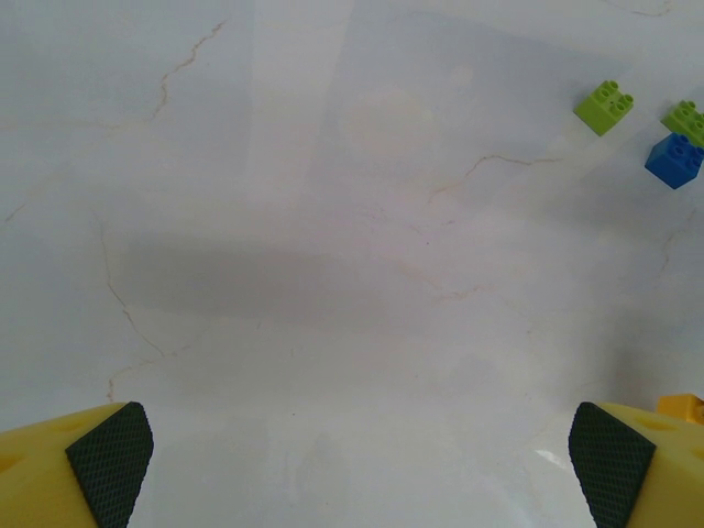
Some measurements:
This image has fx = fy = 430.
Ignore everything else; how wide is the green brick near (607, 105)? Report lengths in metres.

approx. 0.035 m

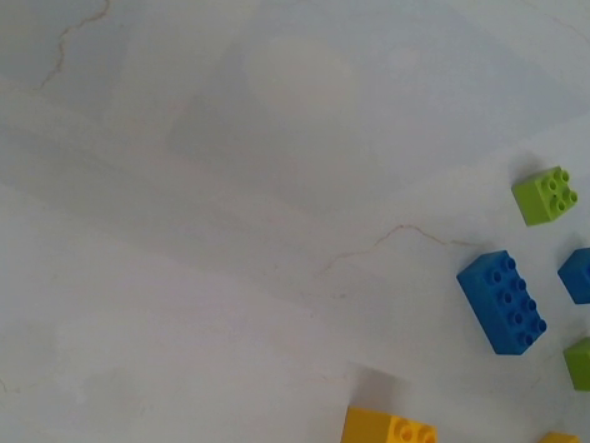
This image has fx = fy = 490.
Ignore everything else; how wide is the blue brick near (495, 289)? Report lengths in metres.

approx. 0.035 m

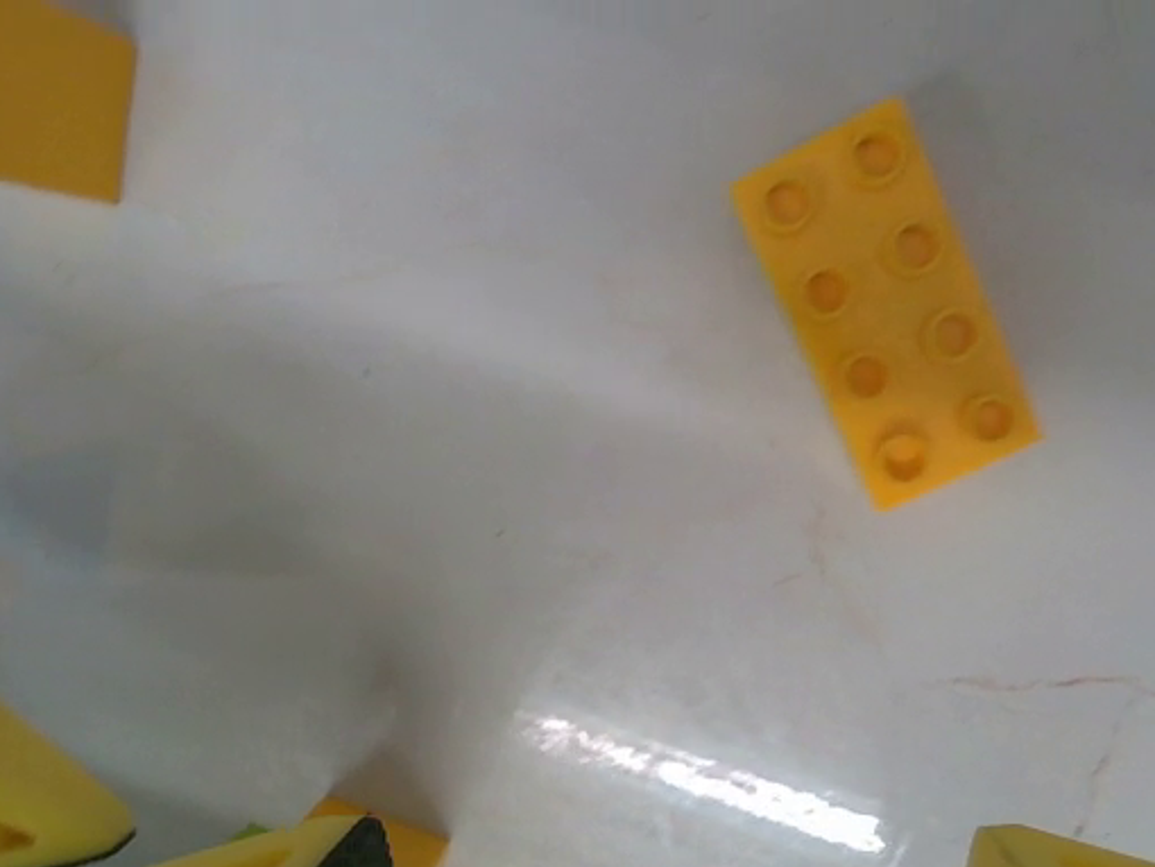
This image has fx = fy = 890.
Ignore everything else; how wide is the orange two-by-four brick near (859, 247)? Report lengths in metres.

approx. 0.031 m

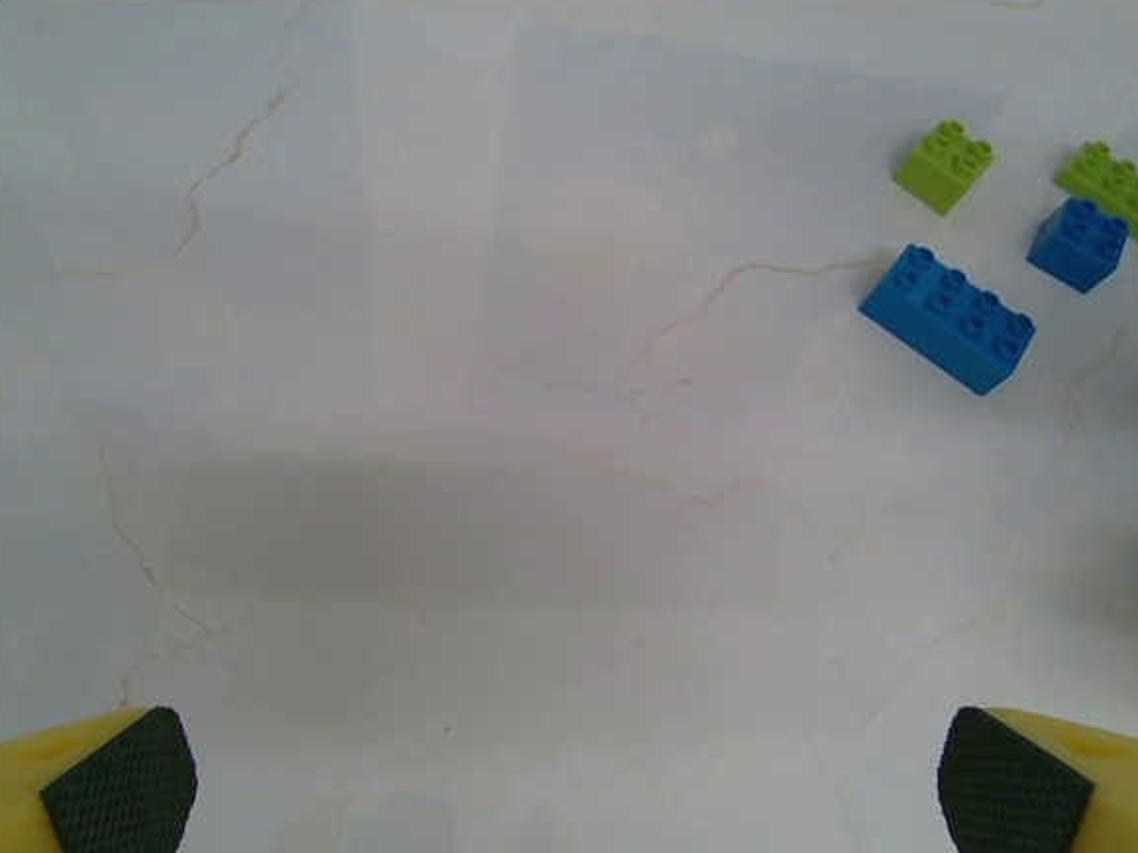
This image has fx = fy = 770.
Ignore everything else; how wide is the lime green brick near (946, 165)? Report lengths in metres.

approx. 0.031 m

